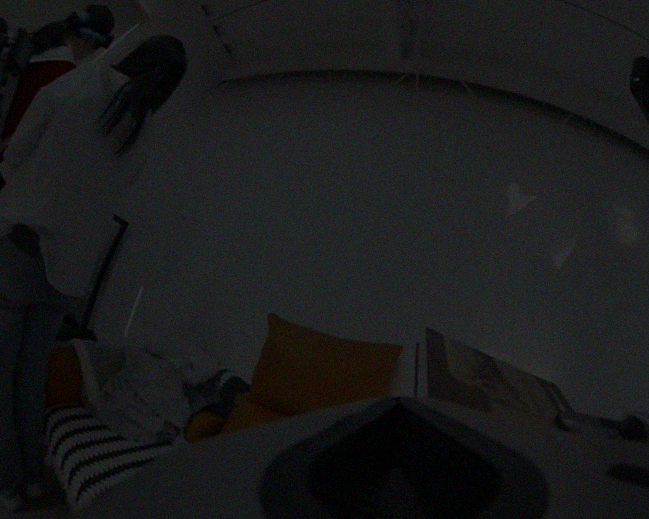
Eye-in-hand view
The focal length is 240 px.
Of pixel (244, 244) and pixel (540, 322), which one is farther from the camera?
pixel (244, 244)
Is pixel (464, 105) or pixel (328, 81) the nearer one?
pixel (464, 105)
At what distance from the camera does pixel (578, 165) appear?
about 0.79 meters
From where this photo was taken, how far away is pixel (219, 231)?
about 1.39 meters
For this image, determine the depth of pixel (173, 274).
about 1.41 meters
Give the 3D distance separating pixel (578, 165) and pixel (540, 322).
about 0.96 meters
